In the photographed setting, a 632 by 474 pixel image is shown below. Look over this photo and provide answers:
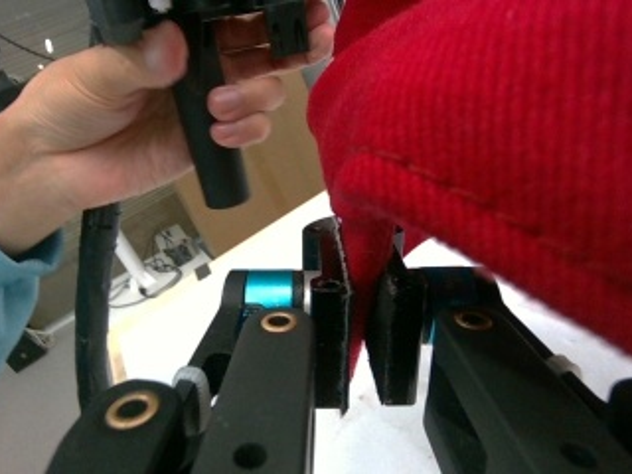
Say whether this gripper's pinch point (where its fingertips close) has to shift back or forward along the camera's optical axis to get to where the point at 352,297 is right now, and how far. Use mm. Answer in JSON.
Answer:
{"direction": "back", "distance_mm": 29}

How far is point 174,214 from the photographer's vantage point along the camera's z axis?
232.2cm

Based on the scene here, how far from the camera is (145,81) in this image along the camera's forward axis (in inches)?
6.49

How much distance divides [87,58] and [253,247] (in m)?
0.422

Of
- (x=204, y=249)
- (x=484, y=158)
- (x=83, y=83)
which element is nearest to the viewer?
(x=484, y=158)

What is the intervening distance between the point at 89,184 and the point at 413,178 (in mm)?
190

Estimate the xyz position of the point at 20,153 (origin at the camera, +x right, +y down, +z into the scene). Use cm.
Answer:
(-13.5, -3.8, 19.1)

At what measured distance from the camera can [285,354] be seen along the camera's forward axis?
0.204ft

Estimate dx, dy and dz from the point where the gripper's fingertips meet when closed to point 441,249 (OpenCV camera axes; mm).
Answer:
(109, 5, 284)

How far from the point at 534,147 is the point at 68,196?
0.208m

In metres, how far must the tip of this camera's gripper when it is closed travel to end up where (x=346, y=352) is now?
0.032

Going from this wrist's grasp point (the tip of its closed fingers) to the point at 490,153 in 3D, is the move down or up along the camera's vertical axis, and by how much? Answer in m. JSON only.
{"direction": "up", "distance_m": 0.017}

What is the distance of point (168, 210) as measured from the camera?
7.566ft

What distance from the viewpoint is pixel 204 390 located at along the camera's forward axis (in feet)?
0.214

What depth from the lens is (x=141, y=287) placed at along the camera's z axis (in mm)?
2168

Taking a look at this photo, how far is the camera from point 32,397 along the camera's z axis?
199.3 centimetres

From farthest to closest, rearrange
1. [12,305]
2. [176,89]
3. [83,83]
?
[12,305], [176,89], [83,83]

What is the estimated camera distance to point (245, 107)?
0.199 m

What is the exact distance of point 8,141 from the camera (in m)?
0.188

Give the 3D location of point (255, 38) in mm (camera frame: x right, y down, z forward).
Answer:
(-28, -93, 199)

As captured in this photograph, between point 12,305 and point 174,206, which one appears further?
point 174,206

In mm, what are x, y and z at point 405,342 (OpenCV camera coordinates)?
(17, 21, 84)

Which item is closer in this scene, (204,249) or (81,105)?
(81,105)

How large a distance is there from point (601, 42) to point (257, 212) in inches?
81.11

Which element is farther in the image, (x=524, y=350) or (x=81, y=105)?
(x=81, y=105)

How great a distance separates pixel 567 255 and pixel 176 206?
2393 mm
